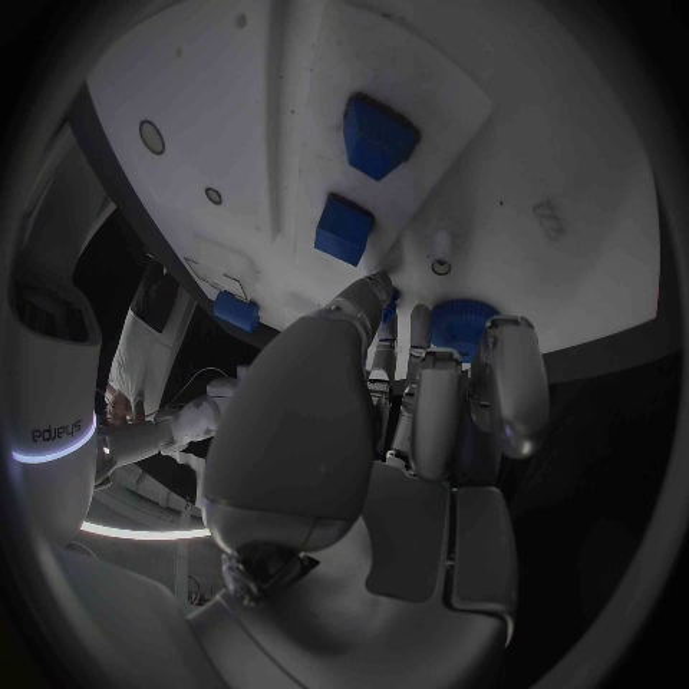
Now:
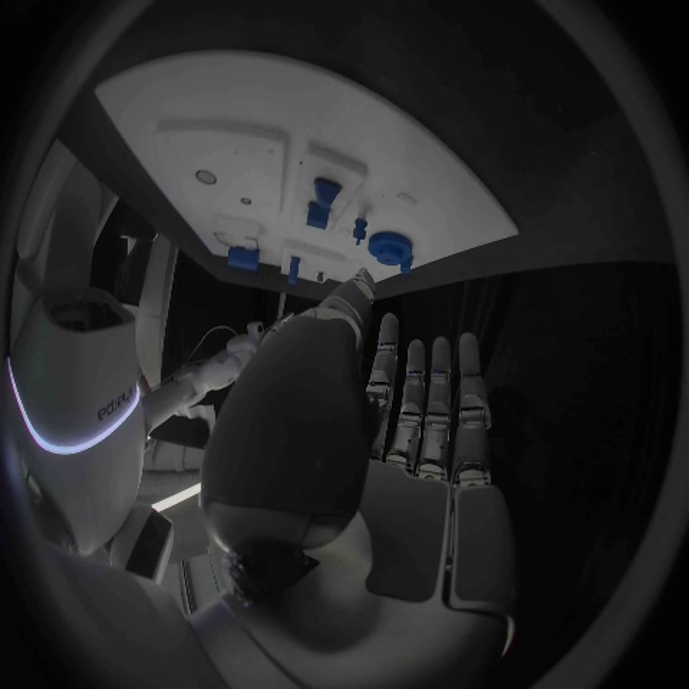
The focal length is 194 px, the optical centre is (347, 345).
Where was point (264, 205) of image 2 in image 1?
[246, 211]
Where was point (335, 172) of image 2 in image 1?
[406, 77]
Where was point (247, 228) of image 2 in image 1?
[229, 261]
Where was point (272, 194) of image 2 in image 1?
[250, 172]
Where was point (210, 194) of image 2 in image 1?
[166, 180]
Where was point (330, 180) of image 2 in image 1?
[389, 108]
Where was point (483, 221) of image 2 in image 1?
[632, 292]
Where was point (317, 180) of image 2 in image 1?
[353, 105]
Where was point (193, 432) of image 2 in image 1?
[178, 479]
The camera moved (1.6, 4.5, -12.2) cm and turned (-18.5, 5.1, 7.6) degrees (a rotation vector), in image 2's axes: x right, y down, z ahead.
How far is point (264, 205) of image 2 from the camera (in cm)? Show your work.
Same point in image 1: (246, 211)
Lens distortion: too large to triangulate
Depth ≈ 18.3 cm
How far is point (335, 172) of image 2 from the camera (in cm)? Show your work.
Same point in image 1: (406, 77)
Lens distortion: too large to triangulate
Depth ≈ 13.3 cm
